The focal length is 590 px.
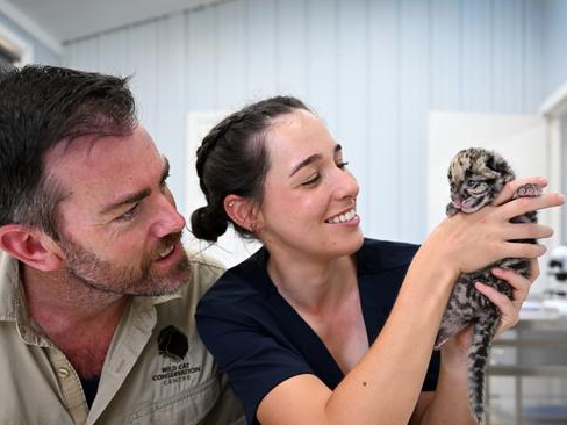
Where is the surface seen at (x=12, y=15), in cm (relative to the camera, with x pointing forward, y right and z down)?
(432, -201, -146)

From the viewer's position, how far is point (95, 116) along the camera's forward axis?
1.07m

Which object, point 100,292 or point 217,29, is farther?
point 217,29

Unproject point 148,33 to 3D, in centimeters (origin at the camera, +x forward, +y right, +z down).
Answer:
(513, -119, -157)

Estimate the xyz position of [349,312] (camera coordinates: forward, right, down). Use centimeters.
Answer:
(131, 15, 22)

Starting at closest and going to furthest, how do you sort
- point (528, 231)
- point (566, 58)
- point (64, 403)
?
point (528, 231), point (64, 403), point (566, 58)

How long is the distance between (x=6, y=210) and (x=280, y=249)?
57cm

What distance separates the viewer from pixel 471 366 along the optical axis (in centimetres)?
107

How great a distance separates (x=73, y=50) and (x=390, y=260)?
4661mm

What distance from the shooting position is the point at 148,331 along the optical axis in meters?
1.23

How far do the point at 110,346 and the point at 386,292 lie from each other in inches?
23.1

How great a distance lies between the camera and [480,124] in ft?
14.4

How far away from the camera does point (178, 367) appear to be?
126 centimetres

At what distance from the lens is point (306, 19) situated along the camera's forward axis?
4905 millimetres

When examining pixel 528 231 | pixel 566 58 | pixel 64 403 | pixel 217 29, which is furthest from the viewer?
pixel 217 29

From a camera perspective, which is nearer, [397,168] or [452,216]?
[452,216]

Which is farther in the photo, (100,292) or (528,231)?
(100,292)

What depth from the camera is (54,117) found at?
1.04 meters

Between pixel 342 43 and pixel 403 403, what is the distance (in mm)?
4264

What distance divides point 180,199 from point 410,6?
8.04ft

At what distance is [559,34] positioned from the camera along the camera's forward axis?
4.21 m

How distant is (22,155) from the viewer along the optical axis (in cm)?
105

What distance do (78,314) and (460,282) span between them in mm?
763
